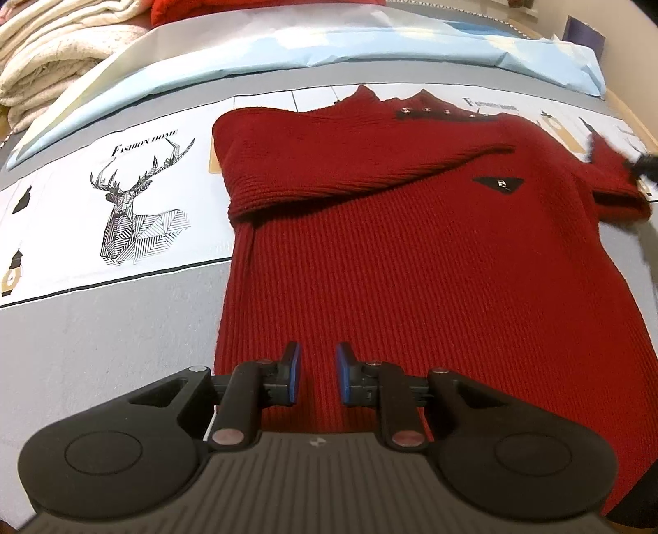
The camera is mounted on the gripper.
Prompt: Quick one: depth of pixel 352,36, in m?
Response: about 0.563 meters

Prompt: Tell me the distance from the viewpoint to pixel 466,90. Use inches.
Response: about 19.2 inches

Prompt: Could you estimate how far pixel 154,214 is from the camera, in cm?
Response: about 33.8 centimeters

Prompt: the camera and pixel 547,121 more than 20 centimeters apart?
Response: yes

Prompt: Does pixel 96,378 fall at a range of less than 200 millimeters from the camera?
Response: no

